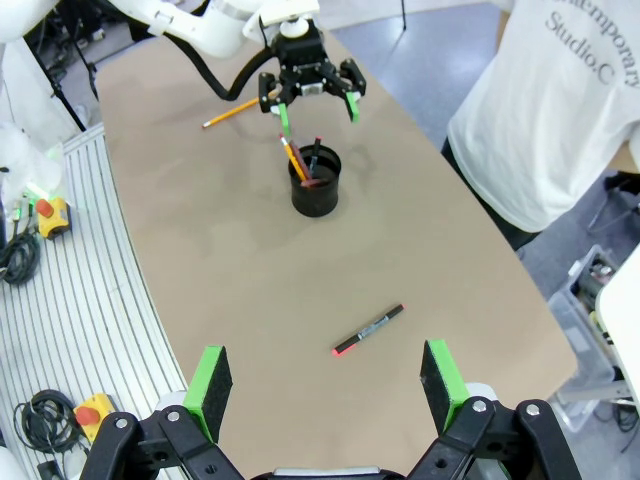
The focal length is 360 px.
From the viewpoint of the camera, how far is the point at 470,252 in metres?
0.602

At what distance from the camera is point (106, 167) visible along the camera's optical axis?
828mm

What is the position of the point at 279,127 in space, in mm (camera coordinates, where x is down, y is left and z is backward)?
(-244, 82, -699)

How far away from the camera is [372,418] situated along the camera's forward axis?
1.656ft

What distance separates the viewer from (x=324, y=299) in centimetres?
57.4

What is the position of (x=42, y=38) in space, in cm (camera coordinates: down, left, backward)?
(-175.2, 231.2, -199.3)

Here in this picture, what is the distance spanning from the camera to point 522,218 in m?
0.720

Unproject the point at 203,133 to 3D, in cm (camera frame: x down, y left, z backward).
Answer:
(-23.8, 24.0, -69.7)

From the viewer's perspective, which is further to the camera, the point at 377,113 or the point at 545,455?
the point at 377,113

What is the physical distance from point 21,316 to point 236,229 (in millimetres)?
638

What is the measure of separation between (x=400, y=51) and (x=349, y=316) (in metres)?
2.187

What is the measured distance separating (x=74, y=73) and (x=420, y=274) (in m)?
2.935

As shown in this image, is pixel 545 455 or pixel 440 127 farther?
pixel 440 127

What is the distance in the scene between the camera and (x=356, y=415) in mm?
507

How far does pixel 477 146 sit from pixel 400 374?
50.8 cm

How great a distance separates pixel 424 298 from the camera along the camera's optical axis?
0.573m

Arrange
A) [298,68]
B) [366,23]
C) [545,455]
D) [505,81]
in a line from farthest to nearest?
[366,23], [505,81], [298,68], [545,455]

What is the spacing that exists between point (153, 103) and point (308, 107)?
36.3 cm

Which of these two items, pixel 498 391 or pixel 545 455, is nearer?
pixel 545 455

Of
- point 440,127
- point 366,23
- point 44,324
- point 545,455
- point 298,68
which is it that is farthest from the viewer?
point 366,23

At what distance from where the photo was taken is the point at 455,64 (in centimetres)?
212.1

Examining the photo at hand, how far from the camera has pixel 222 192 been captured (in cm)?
64.5

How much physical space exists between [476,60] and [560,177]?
207.7cm
